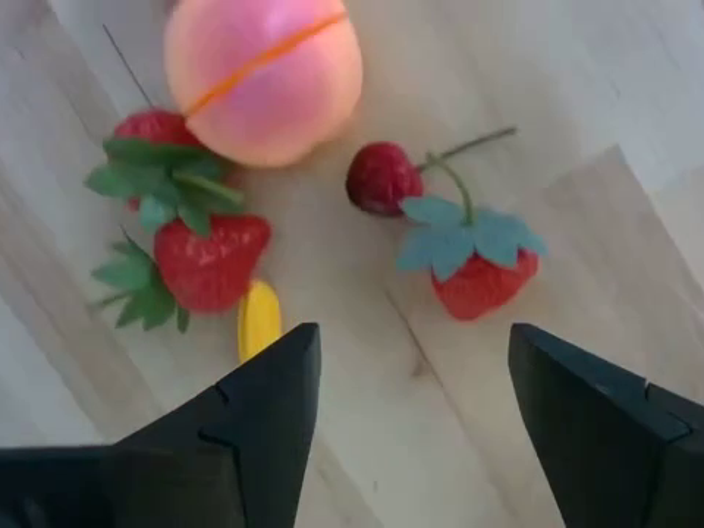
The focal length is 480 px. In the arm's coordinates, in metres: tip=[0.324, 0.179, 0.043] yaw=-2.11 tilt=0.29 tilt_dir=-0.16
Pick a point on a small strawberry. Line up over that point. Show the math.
Small strawberry: at (477, 248)
Spot straight below the gripper: (429, 302)
Offset right in the image: about 0.014 m
Offset up in the image: about 0.019 m
Image right, in the arm's axes = (cos(yaw), sin(yaw)) = (cos(-2.11), sin(-2.11)) = (-0.513, -0.858)
Image up, in the arm's axes = (-sin(yaw), cos(yaw)) = (0.858, -0.513)
Move = offset right * image right + offset up * image up = 0.014 * (-0.513, -0.858) + 0.019 * (0.858, -0.513) = (0.009, -0.022) m
New position = tip + move = (0.324, 0.179) + (0.009, -0.022) = (0.333, 0.157) m
Distance to move = sqrt(0.009^2 + (-0.022)^2) = 0.024 m
Lined up before the move (within 0.02 m)? 0.024 >= 0.02, so no
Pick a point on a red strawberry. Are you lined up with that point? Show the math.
Red strawberry: at (206, 264)
Spot straight below the gripper: (429, 302)
Offset right in the image: about -0.063 m
Offset up in the image: about 0.014 m
Image right, in the arm's axes = (cos(yaw), sin(yaw)) = (cos(-2.11), sin(-2.11)) = (-0.513, -0.858)
Image up, in the arm's axes = (-sin(yaw), cos(yaw)) = (0.858, -0.513)
Move = offset right * image right + offset up * image up = -0.063 * (-0.513, -0.858) + 0.014 * (0.858, -0.513) = (0.044, 0.047) m
New position = tip + move = (0.324, 0.179) + (0.044, 0.047) = (0.368, 0.226) m
Distance to move = sqrt(0.044^2 + 0.047^2) = 0.064 m
Lined up (within 0.02 m)? 0.064 >= 0.02, so no
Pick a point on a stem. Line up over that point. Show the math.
Stem: at (434, 160)
Spot straight below the gripper: (429, 302)
Offset right in the image: about 0.001 m
Offset up in the image: about 0.047 m
Image right, in the arm's axes = (cos(yaw), sin(yaw)) = (cos(-2.11), sin(-2.11)) = (-0.513, -0.858)
Image up, in the arm's axes = (-sin(yaw), cos(yaw)) = (0.858, -0.513)
Move = offset right * image right + offset up * image up = 0.001 * (-0.513, -0.858) + 0.047 * (0.858, -0.513) = (0.040, -0.025) m
New position = tip + move = (0.324, 0.179) + (0.040, -0.025) = (0.364, 0.154) m
Distance to move = sqrt(0.040^2 + (-0.025)^2) = 0.047 m
Lined up before the move (within 0.02 m)? 0.047 >= 0.02, so no
